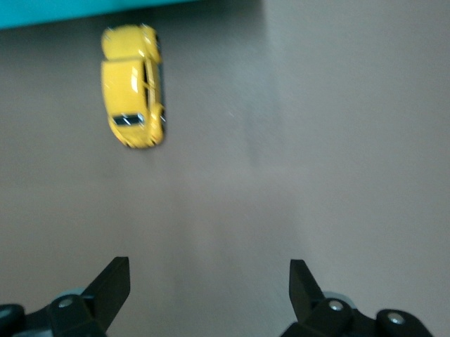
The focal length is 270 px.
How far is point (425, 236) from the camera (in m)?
0.239
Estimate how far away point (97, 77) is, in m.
0.257
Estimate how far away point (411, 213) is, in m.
0.239
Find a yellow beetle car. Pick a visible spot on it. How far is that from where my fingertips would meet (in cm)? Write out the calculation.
Where the fingertips would meet: at (210, 274), depth ~ 16.4 cm
Yellow beetle car: at (131, 67), depth ~ 22.4 cm
Forward = object depth - fingertip depth = 22.4 - 16.4 = 6.0 cm
Right of the fingertips ~ -6.9 cm
Down from the fingertips ~ -14.9 cm
Distance = sqrt(forward**2 + right**2 + down**2) = sqrt(6.0**2 + (-6.9)**2 + (-14.9)**2) = 17.5 cm
